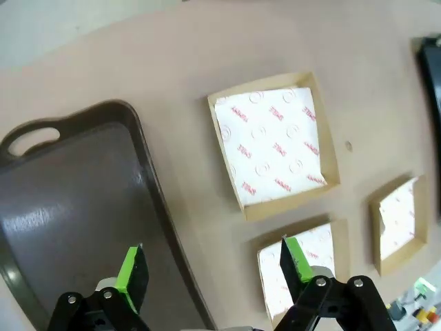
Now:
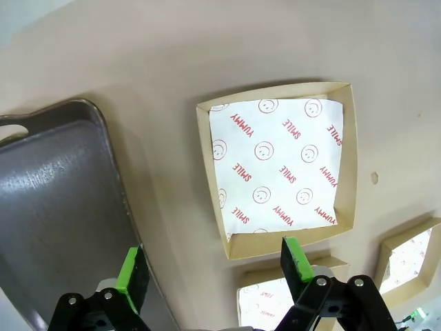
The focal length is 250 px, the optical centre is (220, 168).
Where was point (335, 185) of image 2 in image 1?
[318, 154]
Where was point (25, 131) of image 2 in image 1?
[57, 135]
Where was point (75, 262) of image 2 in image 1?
[102, 259]
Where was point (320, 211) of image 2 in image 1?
[311, 177]
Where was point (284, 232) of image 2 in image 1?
[286, 197]
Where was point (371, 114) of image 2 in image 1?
[334, 96]
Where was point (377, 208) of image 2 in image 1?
[358, 171]
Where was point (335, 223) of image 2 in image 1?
[325, 183]
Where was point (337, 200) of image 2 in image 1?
[322, 166]
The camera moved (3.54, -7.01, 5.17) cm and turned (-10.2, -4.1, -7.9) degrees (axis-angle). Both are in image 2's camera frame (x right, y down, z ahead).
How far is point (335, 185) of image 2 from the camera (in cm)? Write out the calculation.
In image 1: (318, 154)
Lens distortion: too large to triangulate
Estimated depth: about 24.0 cm
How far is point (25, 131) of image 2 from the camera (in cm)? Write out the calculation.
In image 1: (57, 135)
Lens distortion: too large to triangulate
Estimated depth: about 20.3 cm
